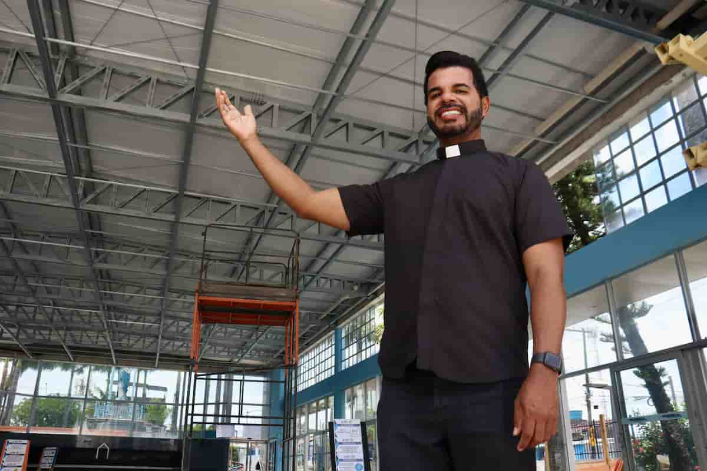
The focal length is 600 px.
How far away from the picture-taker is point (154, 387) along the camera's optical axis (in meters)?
27.9

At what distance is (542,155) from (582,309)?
293 centimetres

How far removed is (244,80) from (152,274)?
9768mm

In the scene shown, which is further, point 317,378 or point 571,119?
point 317,378

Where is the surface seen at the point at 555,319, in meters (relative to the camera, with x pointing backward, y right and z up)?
(-1.17, 0.40, -0.17)

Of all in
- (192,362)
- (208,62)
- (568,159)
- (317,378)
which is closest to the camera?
(192,362)

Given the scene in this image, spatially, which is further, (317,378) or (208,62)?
(317,378)

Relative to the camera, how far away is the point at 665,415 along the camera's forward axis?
26.3 ft

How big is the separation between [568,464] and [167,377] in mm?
22405

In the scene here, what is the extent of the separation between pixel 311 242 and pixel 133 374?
16030mm

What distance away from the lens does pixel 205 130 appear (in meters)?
10.8

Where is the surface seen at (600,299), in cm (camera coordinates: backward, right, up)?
(-970, 403, -105)

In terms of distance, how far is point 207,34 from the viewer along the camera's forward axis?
26.1ft

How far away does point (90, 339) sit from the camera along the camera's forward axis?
25750 millimetres

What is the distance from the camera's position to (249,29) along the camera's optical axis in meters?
8.34

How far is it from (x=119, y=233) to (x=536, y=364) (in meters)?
15.9

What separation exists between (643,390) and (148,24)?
8.66 metres

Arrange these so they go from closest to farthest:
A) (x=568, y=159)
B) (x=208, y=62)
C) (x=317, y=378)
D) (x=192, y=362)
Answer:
(x=192, y=362)
(x=208, y=62)
(x=568, y=159)
(x=317, y=378)

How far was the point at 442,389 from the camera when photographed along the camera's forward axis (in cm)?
115

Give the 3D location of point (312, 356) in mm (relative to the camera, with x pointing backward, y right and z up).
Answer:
(-25062, -1723, -5095)

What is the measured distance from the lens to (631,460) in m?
8.47

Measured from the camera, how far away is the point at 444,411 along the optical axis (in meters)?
1.13

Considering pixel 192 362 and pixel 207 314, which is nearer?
pixel 192 362
